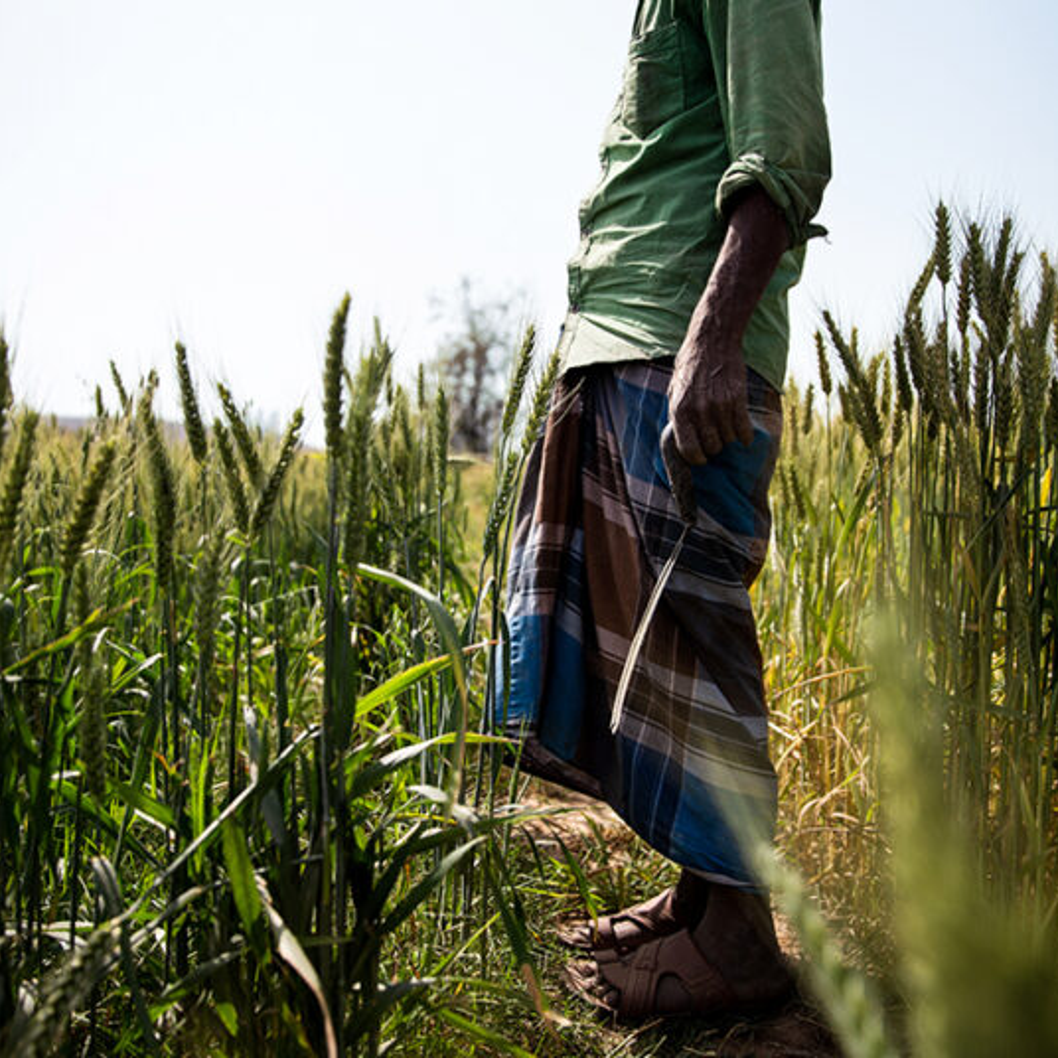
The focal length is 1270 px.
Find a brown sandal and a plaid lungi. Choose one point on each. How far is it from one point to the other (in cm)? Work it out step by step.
Brown sandal: pixel (656, 972), depth ≈ 159.2 cm
Plaid lungi: pixel (603, 606), depth ≈ 165.6 cm
Gap in the image plane ≈ 45.8 cm
Depth gap = 165.6 - 159.2 = 6.4 cm
Straight-line distance = sqrt(gap in the image plane^2 + depth gap^2) = sqrt(45.8^2 + 6.4^2) = 46.2 cm
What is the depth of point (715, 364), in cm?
145.2
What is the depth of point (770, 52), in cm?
148.1
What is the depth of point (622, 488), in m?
1.627
